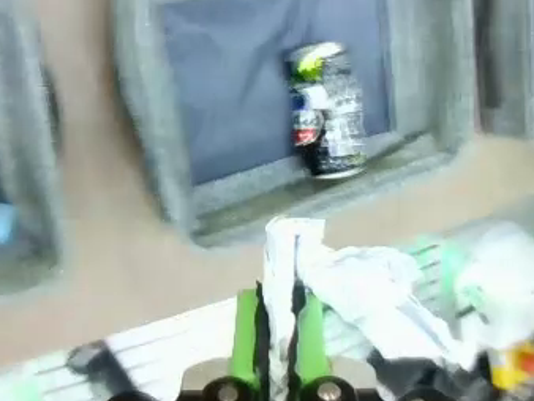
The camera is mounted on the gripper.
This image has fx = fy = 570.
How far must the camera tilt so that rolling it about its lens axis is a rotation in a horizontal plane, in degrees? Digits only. 31
